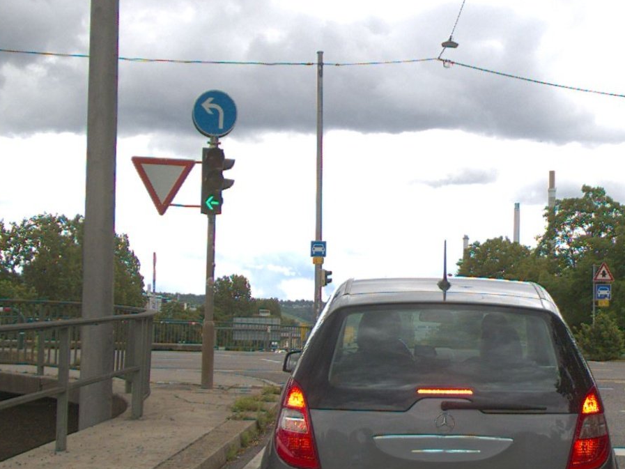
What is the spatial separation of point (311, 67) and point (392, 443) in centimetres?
4281

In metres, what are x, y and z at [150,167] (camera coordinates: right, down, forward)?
(-2.13, -0.84, 15.45)

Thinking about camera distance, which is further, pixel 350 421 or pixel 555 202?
pixel 555 202

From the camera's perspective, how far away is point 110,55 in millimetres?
12028

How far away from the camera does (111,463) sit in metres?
8.70

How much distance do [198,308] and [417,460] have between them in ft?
113

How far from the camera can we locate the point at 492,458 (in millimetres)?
4987

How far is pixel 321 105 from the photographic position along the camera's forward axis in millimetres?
47106

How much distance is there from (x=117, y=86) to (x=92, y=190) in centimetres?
108

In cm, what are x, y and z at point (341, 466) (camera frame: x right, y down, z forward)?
(13, 99, 503)

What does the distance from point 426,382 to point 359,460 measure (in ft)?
1.49

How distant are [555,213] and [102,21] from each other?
66.4 m

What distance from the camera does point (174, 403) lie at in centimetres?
1337

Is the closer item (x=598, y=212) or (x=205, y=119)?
(x=205, y=119)

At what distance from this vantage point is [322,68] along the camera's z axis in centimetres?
4714

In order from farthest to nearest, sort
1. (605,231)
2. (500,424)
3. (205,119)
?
1. (605,231)
2. (205,119)
3. (500,424)

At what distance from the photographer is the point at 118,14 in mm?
12095

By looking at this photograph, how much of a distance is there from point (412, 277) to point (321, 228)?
134ft

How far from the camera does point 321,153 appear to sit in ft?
154

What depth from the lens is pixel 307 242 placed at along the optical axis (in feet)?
144

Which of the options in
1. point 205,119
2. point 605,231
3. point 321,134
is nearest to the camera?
point 205,119

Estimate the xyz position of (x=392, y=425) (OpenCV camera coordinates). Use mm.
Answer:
(356, 816, 5014)

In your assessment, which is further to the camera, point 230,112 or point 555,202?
point 555,202
